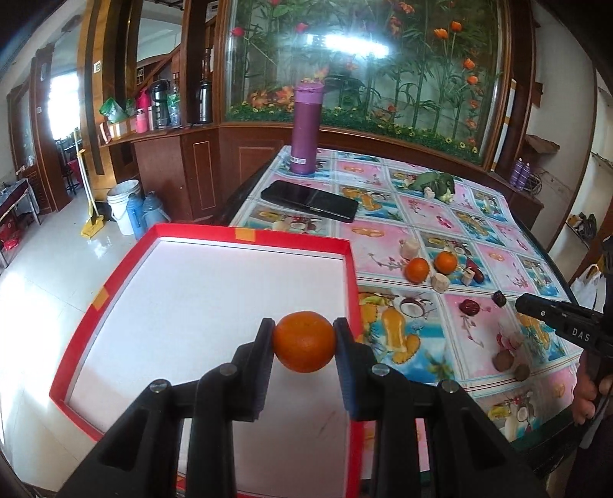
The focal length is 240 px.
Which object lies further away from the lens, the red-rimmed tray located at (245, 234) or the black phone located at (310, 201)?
the black phone
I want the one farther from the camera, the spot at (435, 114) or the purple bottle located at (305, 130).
the spot at (435, 114)
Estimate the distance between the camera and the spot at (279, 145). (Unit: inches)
around 50.2 inches
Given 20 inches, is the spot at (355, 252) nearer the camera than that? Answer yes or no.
yes
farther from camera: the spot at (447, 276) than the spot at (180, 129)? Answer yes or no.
no
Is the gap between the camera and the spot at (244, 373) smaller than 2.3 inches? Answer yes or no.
no
